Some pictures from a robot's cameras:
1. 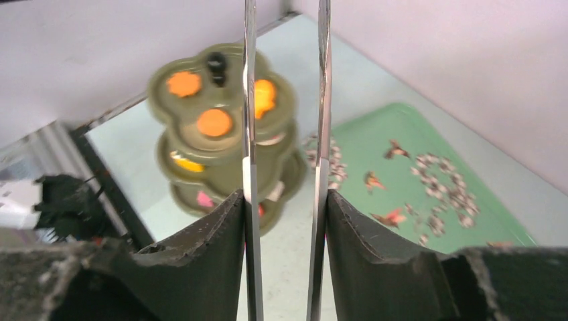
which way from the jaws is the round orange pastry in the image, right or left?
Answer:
Left.
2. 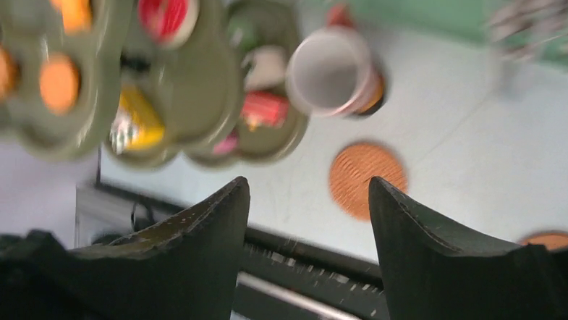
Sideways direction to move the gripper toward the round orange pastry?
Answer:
Left.
